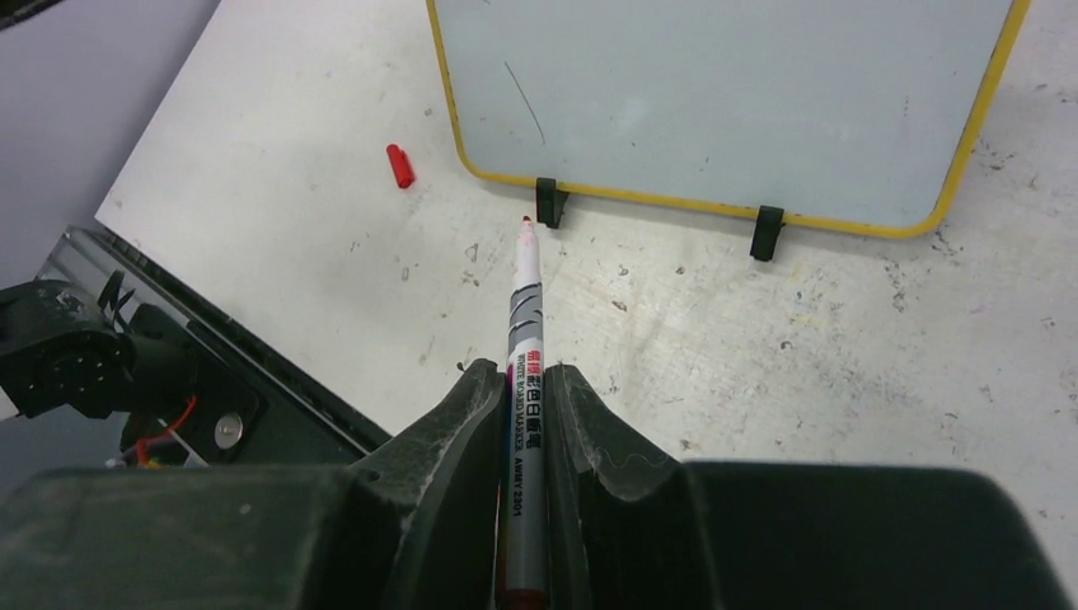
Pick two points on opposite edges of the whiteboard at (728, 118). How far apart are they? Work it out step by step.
Physical span ≈ 29.6 cm
Opposite edges: (453, 118), (982, 118)
Apparent span = 982 − 453 = 529 px
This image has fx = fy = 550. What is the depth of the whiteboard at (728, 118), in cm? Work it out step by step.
Depth = focal length × physical span ÷ apparent span = 550 × 29.6 ÷ 529 = 30.8 cm
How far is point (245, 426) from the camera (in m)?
0.448
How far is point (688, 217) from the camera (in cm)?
36.2
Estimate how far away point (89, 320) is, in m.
0.385
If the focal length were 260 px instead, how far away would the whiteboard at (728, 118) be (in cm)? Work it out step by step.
Depth = focal length × physical span ÷ apparent span = 260 × 29.6 ÷ 529 = 14.5 cm
